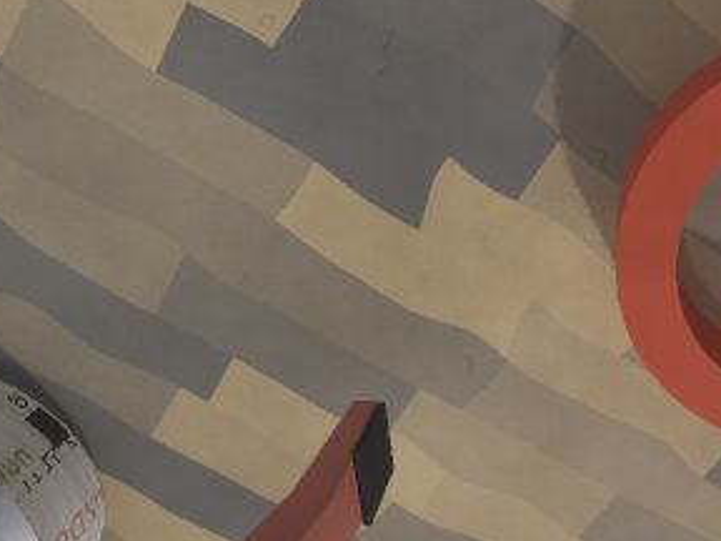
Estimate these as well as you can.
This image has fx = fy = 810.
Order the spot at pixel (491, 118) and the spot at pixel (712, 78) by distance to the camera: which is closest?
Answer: spot at pixel (712, 78)
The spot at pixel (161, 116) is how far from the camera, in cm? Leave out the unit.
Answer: 22.5
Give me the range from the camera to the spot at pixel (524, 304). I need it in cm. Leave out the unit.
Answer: 21.8
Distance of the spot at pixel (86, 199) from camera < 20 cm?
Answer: No.
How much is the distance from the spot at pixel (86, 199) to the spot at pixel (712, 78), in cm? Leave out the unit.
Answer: 16.2
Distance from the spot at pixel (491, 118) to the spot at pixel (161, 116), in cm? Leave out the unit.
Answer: 8.1
